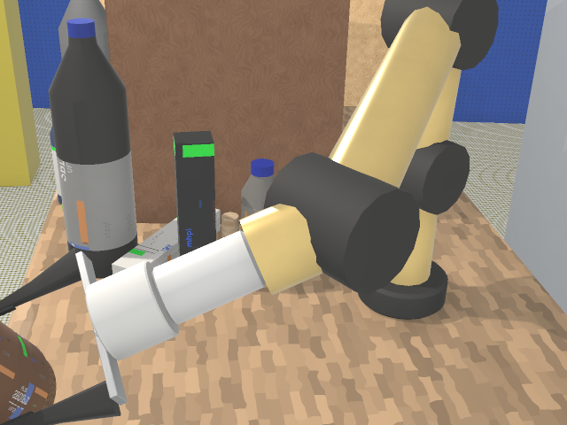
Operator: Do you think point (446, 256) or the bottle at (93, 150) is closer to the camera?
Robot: The bottle at (93, 150)
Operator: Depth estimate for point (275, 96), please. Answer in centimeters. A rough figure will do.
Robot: Roughly 96 centimeters
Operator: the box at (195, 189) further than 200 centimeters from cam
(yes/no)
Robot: No
